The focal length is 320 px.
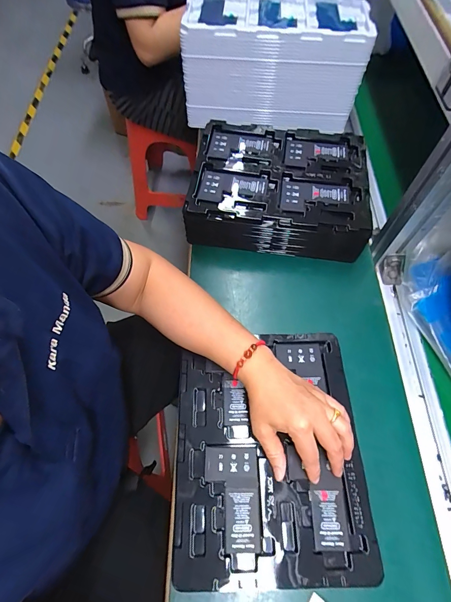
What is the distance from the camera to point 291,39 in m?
0.533

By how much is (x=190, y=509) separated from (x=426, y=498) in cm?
28.0

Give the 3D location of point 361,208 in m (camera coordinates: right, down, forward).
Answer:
(0.204, -0.138, 0.483)

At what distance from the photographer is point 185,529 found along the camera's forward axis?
1.163 ft

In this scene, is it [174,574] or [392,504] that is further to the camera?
[392,504]

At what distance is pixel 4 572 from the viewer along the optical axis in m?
0.210

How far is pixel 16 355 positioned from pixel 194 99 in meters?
0.599

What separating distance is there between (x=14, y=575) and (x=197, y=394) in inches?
9.35

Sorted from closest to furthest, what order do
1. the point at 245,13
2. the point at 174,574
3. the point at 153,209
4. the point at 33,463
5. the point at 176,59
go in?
the point at 33,463 → the point at 174,574 → the point at 245,13 → the point at 176,59 → the point at 153,209

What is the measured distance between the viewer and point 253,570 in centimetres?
33.5

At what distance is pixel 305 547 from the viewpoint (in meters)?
0.348

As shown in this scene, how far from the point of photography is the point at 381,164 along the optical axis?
77.0 centimetres

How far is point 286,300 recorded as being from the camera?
1.658ft

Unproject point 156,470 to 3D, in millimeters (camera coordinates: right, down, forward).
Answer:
(-181, 443, 846)

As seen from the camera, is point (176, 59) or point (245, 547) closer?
point (245, 547)

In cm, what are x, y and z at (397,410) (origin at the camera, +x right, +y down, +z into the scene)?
(23.2, 14.7, 43.4)

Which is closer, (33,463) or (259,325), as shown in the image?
(33,463)

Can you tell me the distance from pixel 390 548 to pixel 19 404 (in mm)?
398

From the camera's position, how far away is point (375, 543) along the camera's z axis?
0.349m

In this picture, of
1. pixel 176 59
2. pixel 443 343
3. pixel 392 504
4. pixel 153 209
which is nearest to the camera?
pixel 392 504

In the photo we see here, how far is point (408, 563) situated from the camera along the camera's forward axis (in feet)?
1.131

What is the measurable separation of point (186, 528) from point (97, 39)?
1219mm

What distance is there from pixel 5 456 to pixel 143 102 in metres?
1.095
